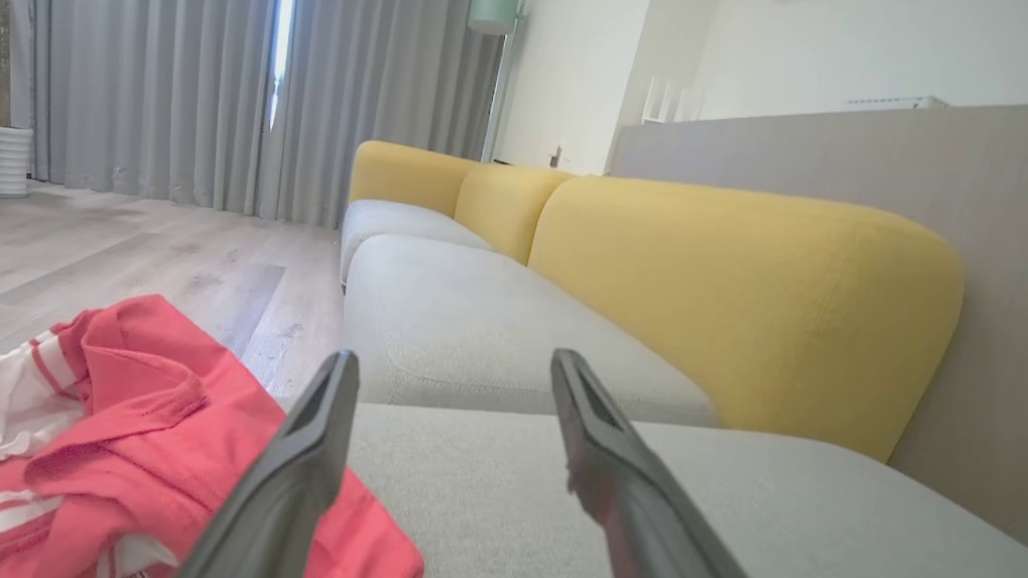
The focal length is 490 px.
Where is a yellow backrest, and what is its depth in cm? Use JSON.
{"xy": [789, 296], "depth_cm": 73.6}
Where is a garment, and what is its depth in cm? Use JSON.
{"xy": [41, 494], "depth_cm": 19.4}
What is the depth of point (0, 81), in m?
2.372
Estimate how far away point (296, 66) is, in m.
3.217
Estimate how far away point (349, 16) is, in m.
3.182
